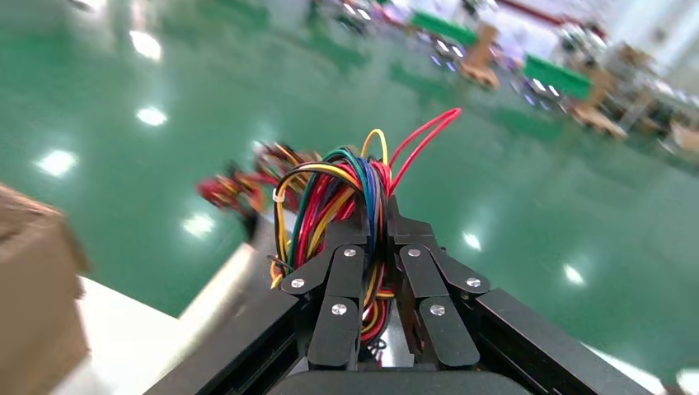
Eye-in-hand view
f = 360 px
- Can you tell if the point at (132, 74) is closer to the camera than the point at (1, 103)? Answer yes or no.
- no
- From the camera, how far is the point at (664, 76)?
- around 4.52 meters
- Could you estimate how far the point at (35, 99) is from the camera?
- around 2.06 meters
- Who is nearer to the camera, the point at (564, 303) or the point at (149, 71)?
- the point at (564, 303)
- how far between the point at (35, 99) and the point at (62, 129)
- around 0.36 meters
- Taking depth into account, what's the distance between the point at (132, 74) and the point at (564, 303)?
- around 3.15 meters
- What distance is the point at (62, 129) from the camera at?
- around 1.92 meters
